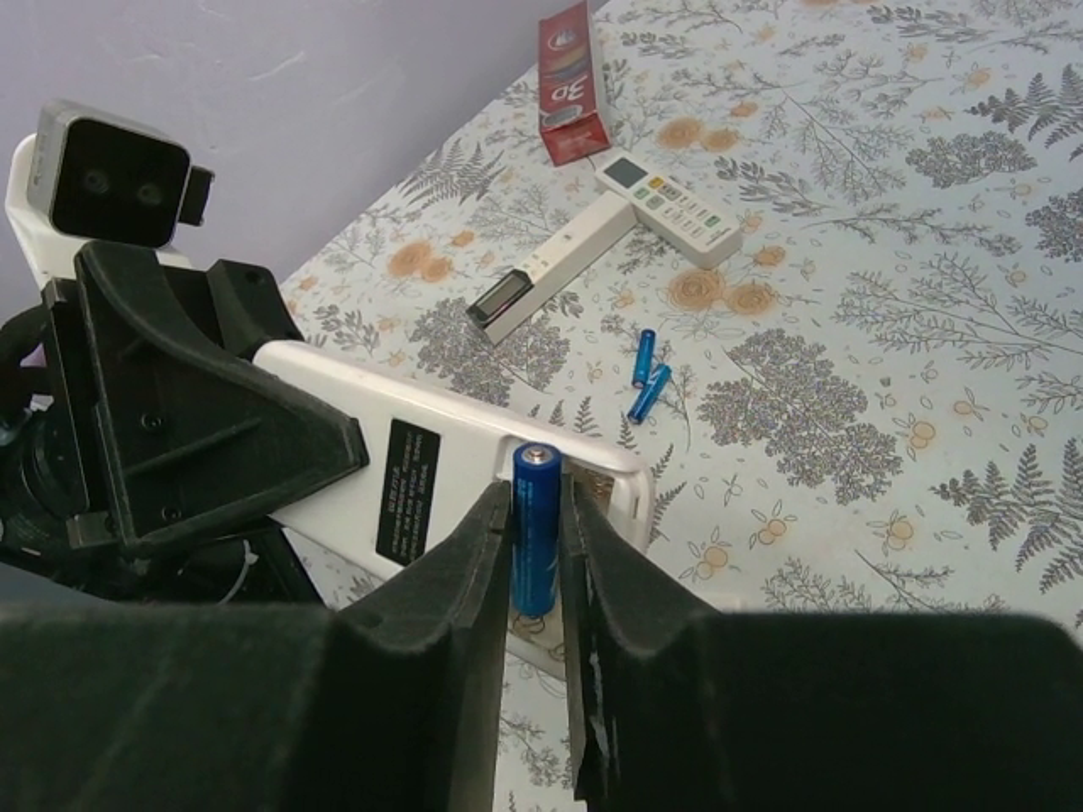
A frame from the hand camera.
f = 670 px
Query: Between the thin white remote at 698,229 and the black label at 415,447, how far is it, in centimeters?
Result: Just about 37 centimeters.
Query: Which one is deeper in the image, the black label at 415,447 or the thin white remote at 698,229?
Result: Probably the thin white remote.
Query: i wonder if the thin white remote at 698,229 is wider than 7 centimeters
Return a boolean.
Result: false
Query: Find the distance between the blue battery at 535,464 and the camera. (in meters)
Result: Looks like 0.14 meters.
